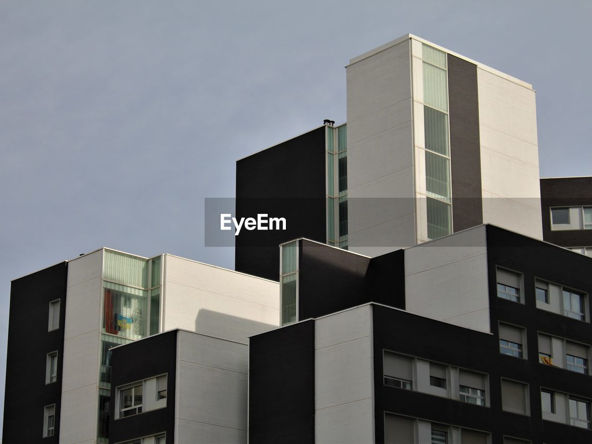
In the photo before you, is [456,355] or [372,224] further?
[372,224]

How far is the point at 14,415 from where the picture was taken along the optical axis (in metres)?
79.9

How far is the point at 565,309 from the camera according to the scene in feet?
228

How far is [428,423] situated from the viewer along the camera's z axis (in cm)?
6111

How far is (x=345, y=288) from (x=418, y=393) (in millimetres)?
11772

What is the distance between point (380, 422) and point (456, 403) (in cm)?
559

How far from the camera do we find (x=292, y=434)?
202 feet

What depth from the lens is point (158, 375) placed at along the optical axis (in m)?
68.4

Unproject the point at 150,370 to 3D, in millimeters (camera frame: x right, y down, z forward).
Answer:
(-8349, 8529, 68936)

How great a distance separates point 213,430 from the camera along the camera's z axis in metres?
67.8

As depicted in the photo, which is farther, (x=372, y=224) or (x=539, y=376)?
(x=372, y=224)

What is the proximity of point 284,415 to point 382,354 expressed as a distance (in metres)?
6.34

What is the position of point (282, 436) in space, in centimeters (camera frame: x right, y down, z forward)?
(-70, 1108, 6213)

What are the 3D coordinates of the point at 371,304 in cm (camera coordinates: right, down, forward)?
(379, 413, 6038)

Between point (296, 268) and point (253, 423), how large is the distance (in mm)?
10154

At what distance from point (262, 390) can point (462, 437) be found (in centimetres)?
1075

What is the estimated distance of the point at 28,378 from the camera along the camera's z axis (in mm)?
79753

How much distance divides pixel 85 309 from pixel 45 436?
849cm

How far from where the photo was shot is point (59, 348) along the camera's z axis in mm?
78049

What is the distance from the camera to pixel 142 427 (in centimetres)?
6831
